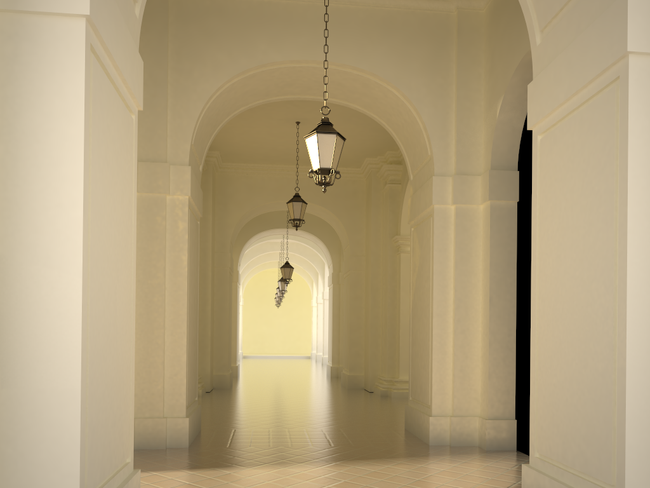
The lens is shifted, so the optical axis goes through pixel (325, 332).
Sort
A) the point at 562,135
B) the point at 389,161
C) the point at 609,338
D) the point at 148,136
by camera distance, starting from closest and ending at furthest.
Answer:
the point at 609,338, the point at 562,135, the point at 148,136, the point at 389,161

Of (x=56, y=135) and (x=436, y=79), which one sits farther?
(x=436, y=79)

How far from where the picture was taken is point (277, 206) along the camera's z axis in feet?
57.1

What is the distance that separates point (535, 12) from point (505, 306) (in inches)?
155

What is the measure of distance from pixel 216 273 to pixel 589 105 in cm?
1314

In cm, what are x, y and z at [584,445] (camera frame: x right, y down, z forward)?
(201, 87, 430)

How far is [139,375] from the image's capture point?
7.76m

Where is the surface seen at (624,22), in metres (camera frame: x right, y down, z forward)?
(2.06, -2.13, 3.82)

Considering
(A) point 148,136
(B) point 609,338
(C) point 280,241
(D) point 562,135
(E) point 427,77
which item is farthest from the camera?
(C) point 280,241

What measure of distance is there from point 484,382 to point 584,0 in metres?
5.04

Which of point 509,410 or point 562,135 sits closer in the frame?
point 562,135

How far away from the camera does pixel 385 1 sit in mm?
8188

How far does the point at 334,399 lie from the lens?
1400 centimetres

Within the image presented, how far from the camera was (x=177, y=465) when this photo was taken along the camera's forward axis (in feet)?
22.4

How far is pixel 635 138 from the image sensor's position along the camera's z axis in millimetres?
3829

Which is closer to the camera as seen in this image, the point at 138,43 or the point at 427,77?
the point at 138,43

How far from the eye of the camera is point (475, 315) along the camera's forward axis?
826 cm

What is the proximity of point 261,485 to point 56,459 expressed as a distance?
112 inches

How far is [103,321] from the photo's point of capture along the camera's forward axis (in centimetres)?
390

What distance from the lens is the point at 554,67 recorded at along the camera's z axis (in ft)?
15.6

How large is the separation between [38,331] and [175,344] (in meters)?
4.50

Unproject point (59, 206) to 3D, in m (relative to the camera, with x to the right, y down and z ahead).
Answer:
(-1.64, -0.78, 3.44)

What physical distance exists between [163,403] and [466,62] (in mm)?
6658
